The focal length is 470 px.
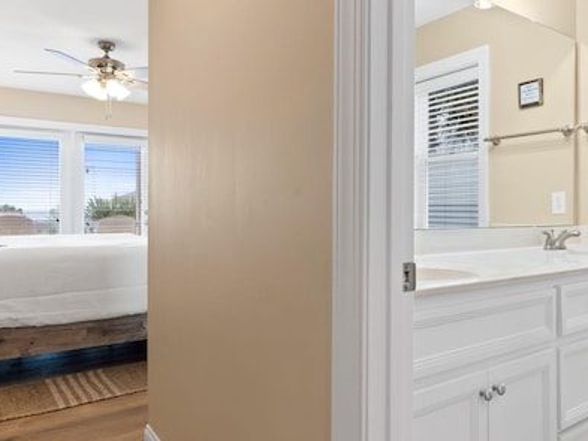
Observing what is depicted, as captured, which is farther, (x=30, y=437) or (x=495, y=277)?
(x=30, y=437)

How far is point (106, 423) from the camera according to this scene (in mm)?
2345

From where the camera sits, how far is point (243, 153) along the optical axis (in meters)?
1.25

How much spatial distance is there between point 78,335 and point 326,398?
2.49 meters

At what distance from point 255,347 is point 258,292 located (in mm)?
141

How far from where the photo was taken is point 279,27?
1089 millimetres

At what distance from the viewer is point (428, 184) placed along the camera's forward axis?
206 centimetres

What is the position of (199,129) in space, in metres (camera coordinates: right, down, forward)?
(-0.29, -0.29, 1.51)

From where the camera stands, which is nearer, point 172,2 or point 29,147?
point 172,2

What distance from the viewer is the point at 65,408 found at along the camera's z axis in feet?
8.34

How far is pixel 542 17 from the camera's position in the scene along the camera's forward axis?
231cm

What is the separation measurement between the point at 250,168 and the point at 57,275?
221 centimetres

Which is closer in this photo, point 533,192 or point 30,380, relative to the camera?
point 533,192

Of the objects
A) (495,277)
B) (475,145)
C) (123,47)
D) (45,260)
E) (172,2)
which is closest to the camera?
(495,277)

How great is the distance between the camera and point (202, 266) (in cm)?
150

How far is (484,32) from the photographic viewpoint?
2134 millimetres

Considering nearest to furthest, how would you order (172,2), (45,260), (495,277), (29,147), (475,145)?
(495,277) < (172,2) < (475,145) < (45,260) < (29,147)

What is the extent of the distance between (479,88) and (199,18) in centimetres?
133

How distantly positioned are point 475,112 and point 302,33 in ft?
4.64

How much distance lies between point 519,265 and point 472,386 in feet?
2.01

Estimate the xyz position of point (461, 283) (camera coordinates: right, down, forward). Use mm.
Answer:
(399, 149, 1091)

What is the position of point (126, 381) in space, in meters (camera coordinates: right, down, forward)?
(-0.97, 0.95, 2.91)

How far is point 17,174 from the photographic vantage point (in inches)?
223
